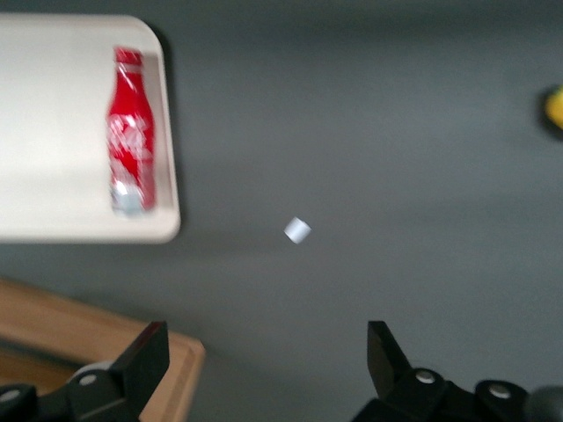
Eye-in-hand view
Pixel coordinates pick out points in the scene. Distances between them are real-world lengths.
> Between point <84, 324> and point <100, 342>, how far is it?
Estimated: 0.040 meters.
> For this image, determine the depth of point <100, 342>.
0.453 meters or so.
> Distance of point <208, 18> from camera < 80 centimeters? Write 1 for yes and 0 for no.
1
